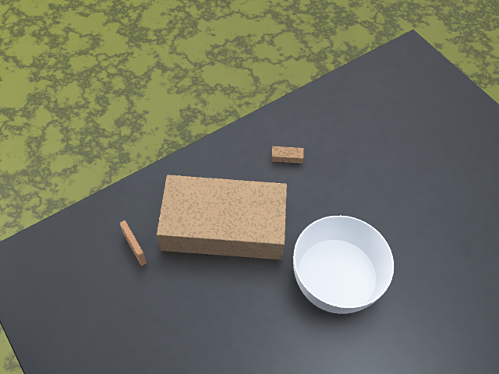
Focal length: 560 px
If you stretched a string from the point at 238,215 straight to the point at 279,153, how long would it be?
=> 17.2 centimetres.
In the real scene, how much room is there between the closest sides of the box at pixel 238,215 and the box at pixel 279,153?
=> 8.1 centimetres.
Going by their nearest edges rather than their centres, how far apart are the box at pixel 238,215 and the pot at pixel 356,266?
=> 1.7 centimetres.
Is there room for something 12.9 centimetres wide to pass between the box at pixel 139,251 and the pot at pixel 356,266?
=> Yes.
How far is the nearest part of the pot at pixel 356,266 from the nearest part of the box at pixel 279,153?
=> 15.0 centimetres.
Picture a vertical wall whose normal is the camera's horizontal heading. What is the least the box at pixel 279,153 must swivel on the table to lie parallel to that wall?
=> 3 degrees.
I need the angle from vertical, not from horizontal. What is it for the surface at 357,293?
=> 90 degrees.
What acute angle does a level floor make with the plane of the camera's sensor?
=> 32 degrees.
